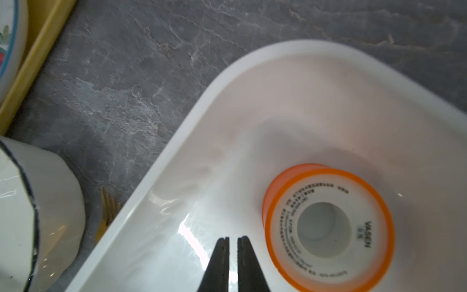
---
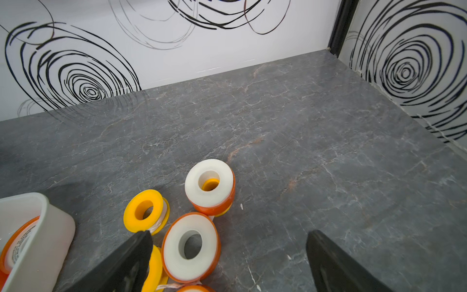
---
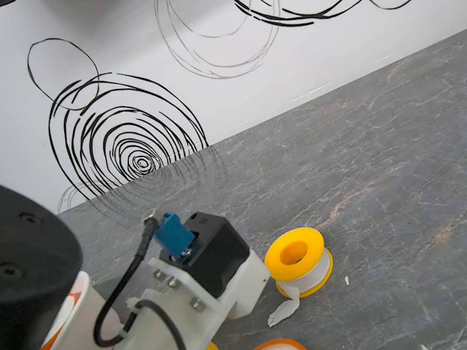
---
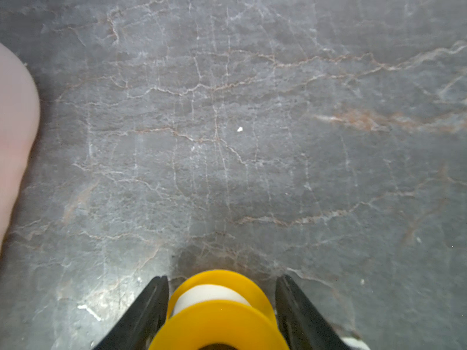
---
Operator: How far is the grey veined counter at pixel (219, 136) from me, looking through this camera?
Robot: 11.1cm.
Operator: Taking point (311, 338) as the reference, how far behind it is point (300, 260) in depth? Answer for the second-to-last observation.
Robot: 6.0cm.
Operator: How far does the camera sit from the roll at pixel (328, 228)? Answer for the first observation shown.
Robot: 11.8cm.
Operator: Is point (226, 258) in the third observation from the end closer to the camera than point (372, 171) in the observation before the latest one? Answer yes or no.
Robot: Yes.
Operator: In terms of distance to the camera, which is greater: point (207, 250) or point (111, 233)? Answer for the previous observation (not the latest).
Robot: Point (111, 233).
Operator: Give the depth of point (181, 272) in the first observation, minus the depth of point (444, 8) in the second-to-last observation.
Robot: -37.4cm.
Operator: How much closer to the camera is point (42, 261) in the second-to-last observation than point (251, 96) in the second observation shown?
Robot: 30.8cm.
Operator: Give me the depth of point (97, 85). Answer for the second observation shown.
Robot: 49.1cm.
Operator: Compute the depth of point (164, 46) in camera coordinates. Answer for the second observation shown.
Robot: 45.0cm.
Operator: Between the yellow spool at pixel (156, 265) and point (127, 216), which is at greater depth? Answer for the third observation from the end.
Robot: Point (127, 216).
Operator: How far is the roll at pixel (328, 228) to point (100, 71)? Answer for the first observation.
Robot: 22.5cm.
